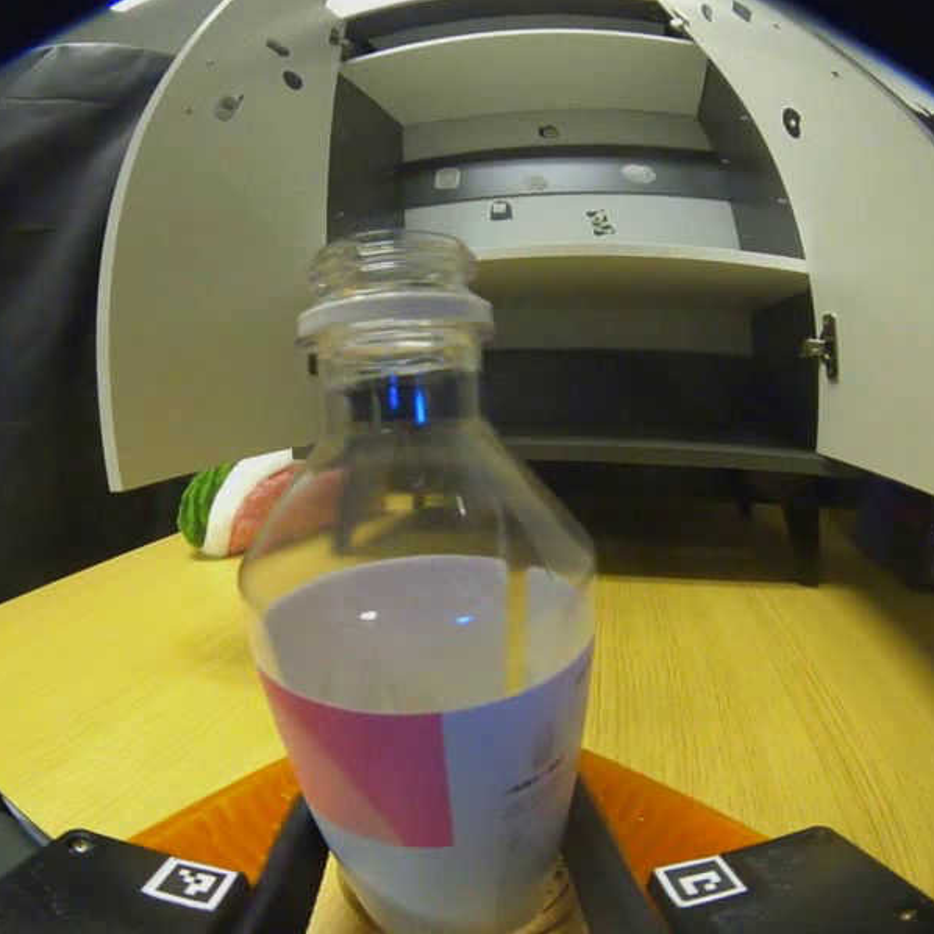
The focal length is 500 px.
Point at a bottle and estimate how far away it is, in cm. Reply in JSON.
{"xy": [419, 563], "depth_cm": 7.3}
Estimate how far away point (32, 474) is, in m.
0.553
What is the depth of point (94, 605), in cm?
41.4
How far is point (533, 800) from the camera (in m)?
0.085
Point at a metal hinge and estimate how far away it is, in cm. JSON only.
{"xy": [822, 349], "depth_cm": 28.7}
